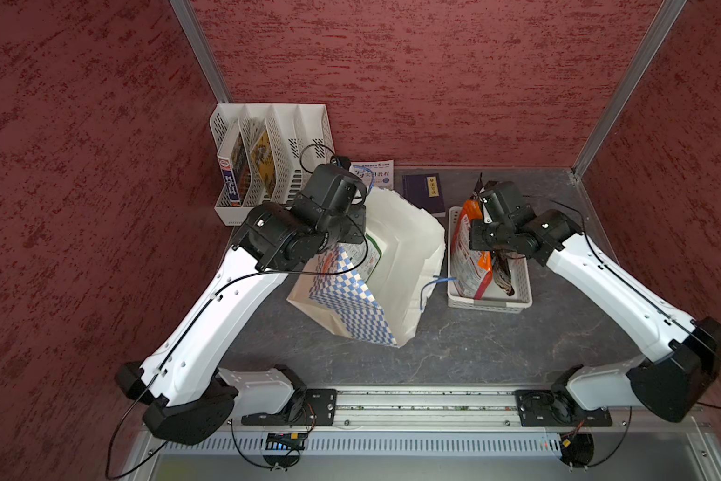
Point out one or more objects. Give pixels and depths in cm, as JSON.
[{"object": "yellow magazine in rack", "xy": [261, 152], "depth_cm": 100.0}, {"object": "blue white book in rack", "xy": [231, 185], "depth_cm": 98.9}]
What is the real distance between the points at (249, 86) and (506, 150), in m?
0.88
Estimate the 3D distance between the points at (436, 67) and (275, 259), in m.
0.77
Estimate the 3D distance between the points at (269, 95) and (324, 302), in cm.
68.1
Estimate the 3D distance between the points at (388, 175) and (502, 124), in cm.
42.3
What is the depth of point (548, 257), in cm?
52.2
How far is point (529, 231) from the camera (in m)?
0.53
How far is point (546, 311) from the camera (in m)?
0.90
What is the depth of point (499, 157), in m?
1.24
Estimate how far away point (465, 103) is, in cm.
105.9
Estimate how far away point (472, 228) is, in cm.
69.5
